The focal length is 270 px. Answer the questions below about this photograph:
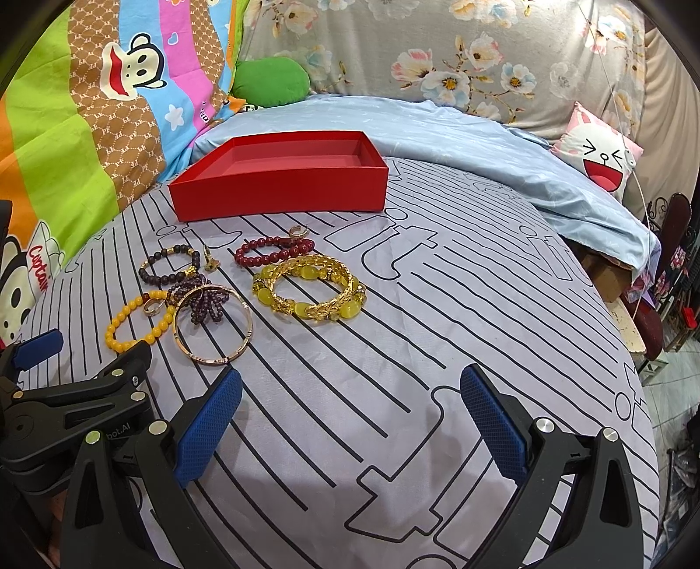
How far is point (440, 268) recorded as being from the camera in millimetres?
219

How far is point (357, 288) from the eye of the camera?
191 mm

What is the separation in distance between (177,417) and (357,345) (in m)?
0.112

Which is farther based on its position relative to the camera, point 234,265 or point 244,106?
point 244,106

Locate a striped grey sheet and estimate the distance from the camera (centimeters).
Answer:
[438, 332], 17.2 centimeters

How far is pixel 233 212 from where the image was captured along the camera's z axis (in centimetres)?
26.6

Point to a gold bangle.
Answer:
(214, 357)

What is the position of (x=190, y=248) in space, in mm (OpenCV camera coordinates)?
(-156, -45, 229)

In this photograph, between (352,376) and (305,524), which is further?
(352,376)

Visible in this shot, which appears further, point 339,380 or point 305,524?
point 339,380

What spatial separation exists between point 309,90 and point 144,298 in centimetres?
119.7

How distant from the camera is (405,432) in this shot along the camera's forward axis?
0.409 ft

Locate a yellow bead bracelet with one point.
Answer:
[111,342]

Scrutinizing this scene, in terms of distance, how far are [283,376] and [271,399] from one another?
0.016 m

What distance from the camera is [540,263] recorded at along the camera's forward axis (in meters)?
0.235

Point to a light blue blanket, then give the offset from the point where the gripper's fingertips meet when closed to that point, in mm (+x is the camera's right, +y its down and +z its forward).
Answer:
(481,143), offset (325, -414, 417)

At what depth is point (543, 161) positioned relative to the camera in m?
0.598

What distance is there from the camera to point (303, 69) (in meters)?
0.891

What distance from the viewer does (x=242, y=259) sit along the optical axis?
212 mm

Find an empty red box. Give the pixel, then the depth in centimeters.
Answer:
(279,192), 25.5 centimeters

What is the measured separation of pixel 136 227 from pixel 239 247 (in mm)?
185

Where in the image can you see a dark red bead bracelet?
(273, 252)

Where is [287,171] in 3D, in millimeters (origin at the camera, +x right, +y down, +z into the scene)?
(-62, -120, 240)
